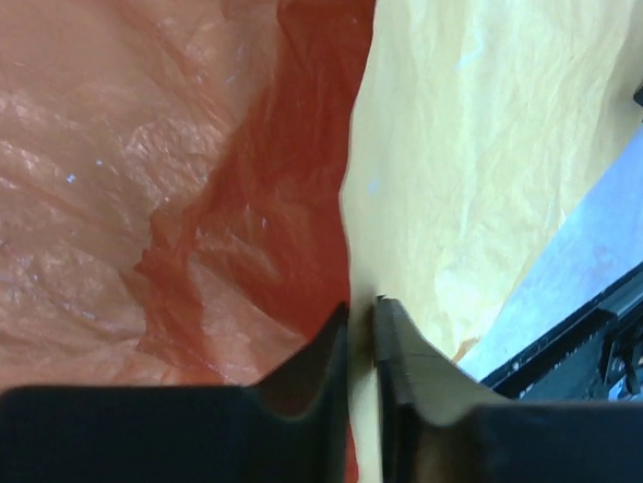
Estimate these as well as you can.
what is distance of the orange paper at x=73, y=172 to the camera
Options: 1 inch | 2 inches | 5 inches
5 inches
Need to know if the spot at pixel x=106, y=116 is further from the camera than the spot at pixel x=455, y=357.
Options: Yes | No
No
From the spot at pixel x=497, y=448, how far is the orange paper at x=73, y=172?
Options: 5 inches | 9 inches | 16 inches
5 inches
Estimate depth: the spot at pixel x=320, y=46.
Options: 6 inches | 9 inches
6 inches
